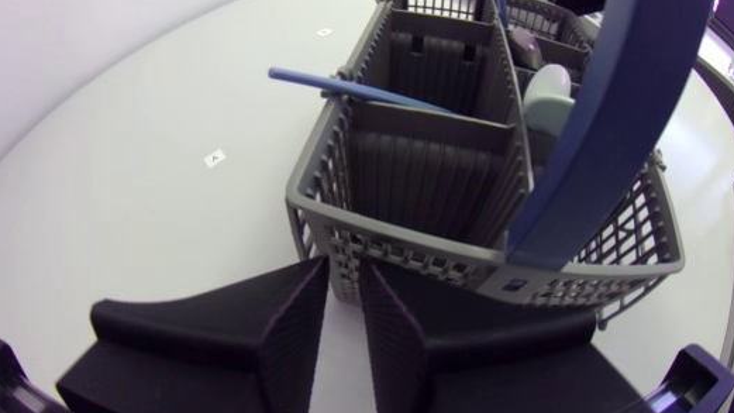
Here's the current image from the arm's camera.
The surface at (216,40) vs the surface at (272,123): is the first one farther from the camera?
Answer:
yes
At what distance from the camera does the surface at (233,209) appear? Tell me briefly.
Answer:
I'd estimate 9.0 inches.
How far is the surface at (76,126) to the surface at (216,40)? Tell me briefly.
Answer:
Somewhere around 9.7 inches.
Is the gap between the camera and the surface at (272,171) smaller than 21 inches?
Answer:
yes
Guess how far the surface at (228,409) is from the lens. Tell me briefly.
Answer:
1.4 inches.
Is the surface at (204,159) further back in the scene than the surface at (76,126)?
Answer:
no
